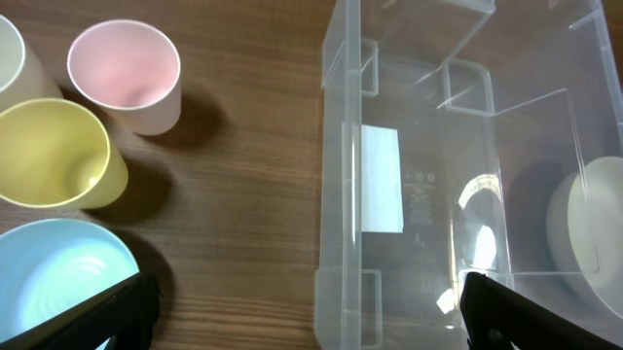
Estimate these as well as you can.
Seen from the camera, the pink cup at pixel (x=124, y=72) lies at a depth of 28.5 cm.
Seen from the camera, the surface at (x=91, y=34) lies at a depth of 23.3 cm.
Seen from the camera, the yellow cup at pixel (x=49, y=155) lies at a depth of 25.5 cm.
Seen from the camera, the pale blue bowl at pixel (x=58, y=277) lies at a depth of 26.2 cm.
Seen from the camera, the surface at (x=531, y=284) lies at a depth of 36.7 cm.
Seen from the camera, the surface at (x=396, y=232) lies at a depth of 35.0 cm.
